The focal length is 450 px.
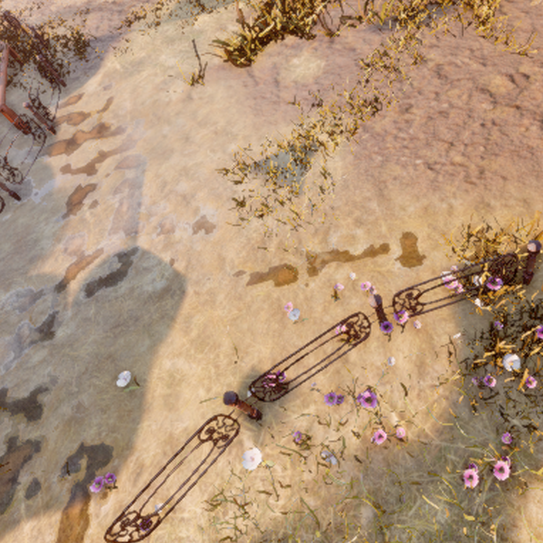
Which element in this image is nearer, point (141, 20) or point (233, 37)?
point (233, 37)

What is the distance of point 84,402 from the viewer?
7.40 meters

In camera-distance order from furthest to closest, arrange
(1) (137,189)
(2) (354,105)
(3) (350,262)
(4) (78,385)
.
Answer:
1. (1) (137,189)
2. (2) (354,105)
3. (4) (78,385)
4. (3) (350,262)

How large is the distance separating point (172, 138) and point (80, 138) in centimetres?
263

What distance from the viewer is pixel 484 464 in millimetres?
5062

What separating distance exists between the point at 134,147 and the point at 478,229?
7.60m

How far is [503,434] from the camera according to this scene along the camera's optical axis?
492 centimetres

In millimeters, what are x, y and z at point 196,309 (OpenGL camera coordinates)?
(-1095, -539, -7499)

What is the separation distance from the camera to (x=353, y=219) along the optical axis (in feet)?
23.7

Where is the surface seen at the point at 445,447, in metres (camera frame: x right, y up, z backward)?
(2.04, -2.01, -5.28)

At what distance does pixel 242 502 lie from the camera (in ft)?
19.1

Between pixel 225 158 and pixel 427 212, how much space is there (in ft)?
13.9

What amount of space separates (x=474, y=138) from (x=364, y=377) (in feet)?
14.4

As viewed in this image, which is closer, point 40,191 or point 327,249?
point 327,249

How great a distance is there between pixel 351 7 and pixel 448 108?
11.7 ft

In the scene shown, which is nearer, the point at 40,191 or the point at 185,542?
the point at 185,542

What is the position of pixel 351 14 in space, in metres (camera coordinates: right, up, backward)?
(1.90, 6.09, -10.00)

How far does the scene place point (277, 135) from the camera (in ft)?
28.9

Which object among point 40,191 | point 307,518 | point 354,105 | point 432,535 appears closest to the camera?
point 432,535

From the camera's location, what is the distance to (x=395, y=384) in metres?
5.75

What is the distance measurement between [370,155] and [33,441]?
6.72 meters

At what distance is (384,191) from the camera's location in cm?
730

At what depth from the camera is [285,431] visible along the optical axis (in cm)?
603
